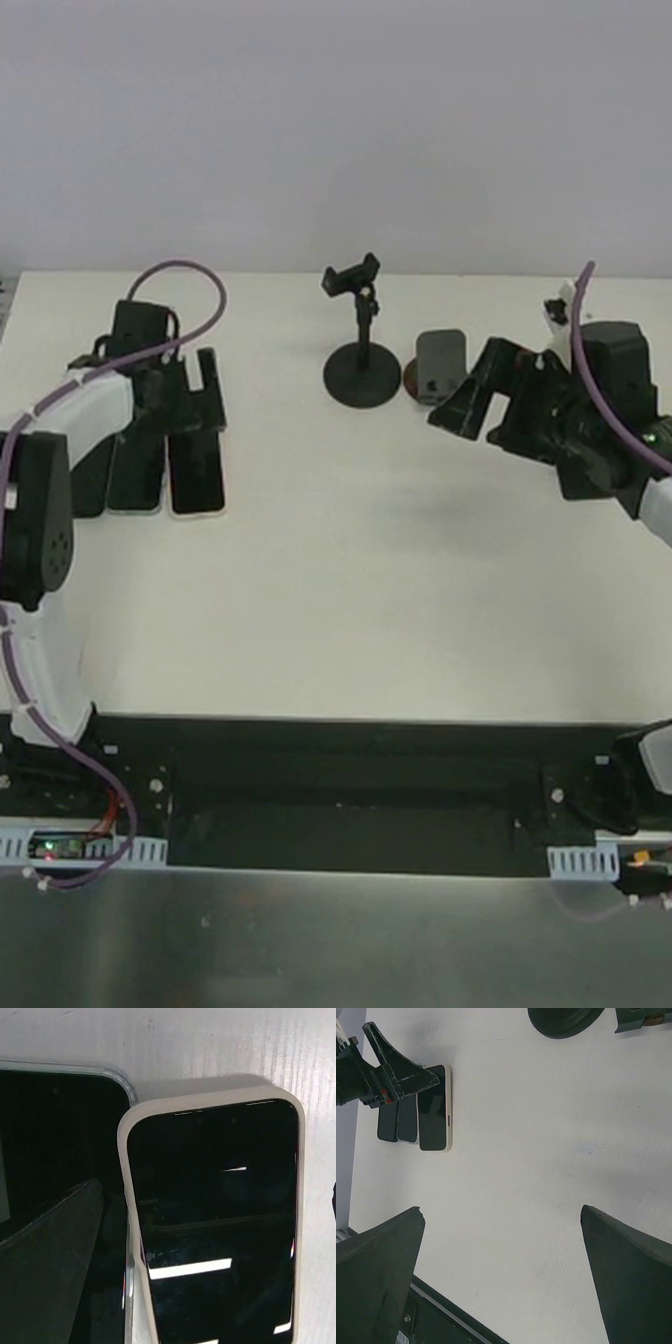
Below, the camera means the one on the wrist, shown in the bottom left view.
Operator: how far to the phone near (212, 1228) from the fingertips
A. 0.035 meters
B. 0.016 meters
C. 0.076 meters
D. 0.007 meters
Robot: A
